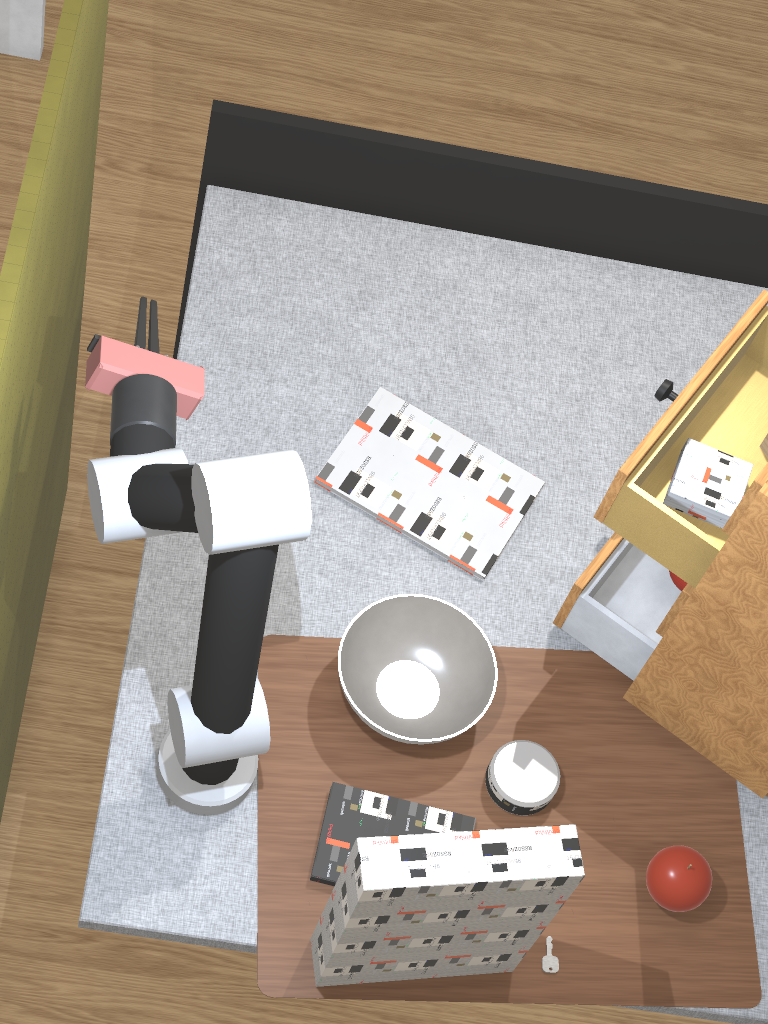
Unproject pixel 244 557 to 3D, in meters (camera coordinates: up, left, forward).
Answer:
(-0.044, 0.134, 1.985)

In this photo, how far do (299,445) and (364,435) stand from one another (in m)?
0.085

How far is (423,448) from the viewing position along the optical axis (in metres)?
2.667

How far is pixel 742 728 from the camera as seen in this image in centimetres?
243.5

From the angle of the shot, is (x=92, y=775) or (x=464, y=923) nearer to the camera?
(x=464, y=923)

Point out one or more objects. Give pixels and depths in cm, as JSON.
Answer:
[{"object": "key", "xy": [550, 959], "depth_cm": 236.5}, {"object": "box", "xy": [443, 903], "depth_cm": 209.6}]

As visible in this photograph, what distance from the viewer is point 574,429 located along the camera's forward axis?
8.977ft

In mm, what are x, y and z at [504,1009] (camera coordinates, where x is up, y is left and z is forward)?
(-790, -191, 3286)

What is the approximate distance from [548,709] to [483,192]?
2.378ft

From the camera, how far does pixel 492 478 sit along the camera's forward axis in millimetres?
2662

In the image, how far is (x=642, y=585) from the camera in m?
2.616

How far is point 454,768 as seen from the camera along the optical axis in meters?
2.464

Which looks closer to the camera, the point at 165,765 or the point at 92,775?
the point at 165,765

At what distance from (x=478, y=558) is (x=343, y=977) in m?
0.578

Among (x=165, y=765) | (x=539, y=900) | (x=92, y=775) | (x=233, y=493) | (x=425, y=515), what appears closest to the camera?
(x=233, y=493)

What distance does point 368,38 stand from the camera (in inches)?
167.14

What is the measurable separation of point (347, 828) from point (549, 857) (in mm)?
373

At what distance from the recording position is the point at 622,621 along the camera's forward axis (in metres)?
2.484
